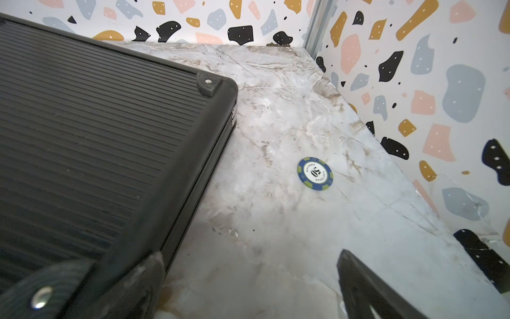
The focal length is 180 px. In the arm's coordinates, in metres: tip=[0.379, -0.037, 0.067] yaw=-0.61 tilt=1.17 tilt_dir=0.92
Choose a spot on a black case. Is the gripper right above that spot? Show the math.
Black case: at (117, 122)
Where the gripper would land: (244, 278)
Error right in the image ≈ -0.098 m
Error up in the image ≈ 0.076 m
Image right, in the arm's axes = (cos(yaw), sin(yaw)) = (cos(-0.61), sin(-0.61)) = (0.820, -0.573)
Image up, in the arm's axes = (-sin(yaw), cos(yaw)) = (0.573, 0.820)
Move = error right × image right + error up × image up = -0.098 × (0.820, -0.573) + 0.076 × (0.573, 0.820) = (-0.037, 0.118) m
Target = tip + move = (0.379, -0.037) + (-0.037, 0.118) = (0.342, 0.081) m
Length of the move = √((-0.037)² + 0.118²) = 0.124 m
Lined up (within 0.02 m)? 0.124 ≥ 0.02, so no
